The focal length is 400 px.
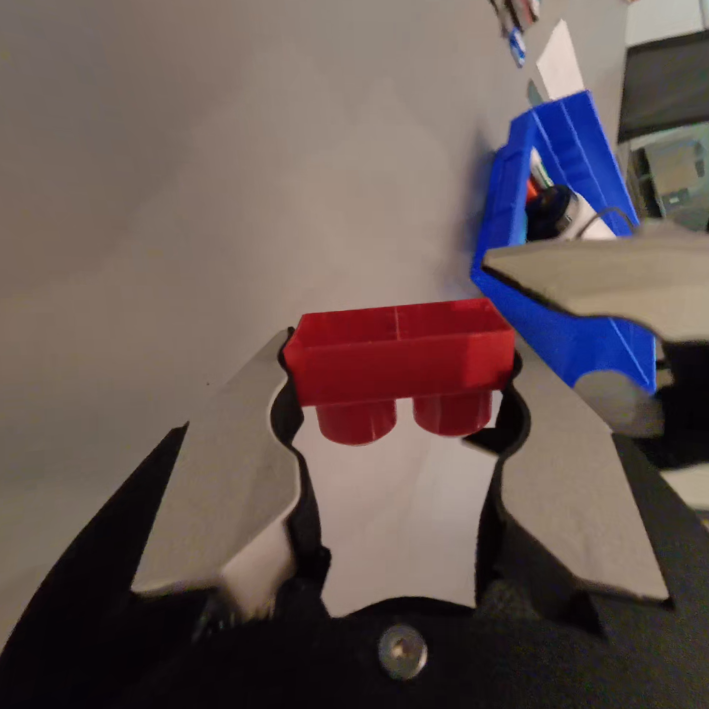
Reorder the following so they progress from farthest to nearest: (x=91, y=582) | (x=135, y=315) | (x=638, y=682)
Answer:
1. (x=135, y=315)
2. (x=91, y=582)
3. (x=638, y=682)

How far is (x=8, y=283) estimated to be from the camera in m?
0.168

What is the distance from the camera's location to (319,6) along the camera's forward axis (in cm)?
29.9

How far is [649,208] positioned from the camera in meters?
4.386

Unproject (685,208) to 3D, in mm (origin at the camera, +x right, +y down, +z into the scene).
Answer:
(3733, -1625, 4168)

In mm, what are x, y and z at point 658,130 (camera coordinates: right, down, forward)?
(944, -683, 1169)

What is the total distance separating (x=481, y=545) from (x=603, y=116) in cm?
115.0

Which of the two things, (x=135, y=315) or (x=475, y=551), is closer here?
(x=135, y=315)

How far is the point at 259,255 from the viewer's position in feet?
0.785

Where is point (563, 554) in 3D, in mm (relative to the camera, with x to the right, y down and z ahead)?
(34, 32, 59)

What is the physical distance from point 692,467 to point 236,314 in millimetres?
211

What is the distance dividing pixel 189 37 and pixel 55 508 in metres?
0.235

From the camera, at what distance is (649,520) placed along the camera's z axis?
63 millimetres

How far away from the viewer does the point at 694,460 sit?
11.8cm

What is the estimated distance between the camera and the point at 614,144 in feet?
3.077

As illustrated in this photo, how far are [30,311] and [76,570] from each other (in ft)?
0.459

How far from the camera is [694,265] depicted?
84 millimetres

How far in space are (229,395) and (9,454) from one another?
111mm

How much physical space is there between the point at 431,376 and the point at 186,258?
15.4 cm

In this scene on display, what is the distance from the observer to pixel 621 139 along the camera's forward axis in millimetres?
1214

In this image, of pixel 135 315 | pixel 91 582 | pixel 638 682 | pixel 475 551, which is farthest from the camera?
pixel 475 551

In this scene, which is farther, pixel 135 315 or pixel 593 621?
pixel 135 315
